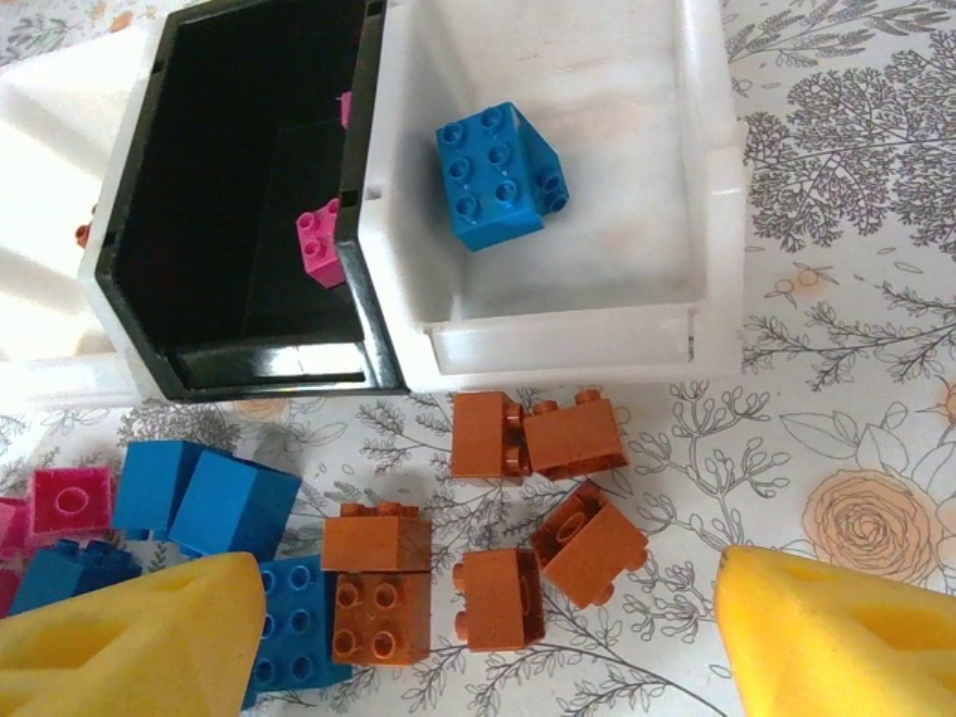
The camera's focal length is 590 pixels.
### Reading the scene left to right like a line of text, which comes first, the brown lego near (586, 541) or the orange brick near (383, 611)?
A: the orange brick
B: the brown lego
A: the orange brick

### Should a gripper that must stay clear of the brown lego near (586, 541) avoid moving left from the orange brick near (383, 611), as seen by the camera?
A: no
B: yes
A: no

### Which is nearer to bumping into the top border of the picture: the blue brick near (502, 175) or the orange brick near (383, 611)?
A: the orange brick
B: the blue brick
B: the blue brick

